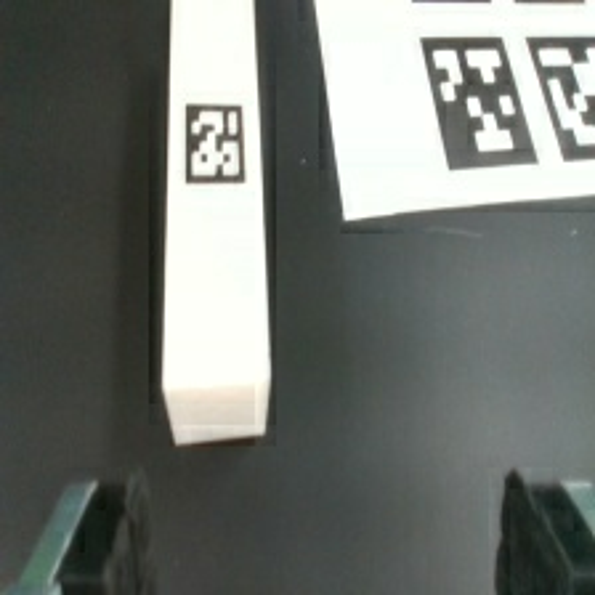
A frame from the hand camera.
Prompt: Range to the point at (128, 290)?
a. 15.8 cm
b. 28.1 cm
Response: a

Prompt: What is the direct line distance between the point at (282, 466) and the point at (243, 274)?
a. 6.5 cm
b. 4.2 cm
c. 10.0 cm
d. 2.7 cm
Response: b

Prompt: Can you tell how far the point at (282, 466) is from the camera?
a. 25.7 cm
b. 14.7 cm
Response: b

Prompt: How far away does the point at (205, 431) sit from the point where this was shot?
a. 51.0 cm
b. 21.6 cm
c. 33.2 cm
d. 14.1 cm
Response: d

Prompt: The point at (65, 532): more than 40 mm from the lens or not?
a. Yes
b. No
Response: a

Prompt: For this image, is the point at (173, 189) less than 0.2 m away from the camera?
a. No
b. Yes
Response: b

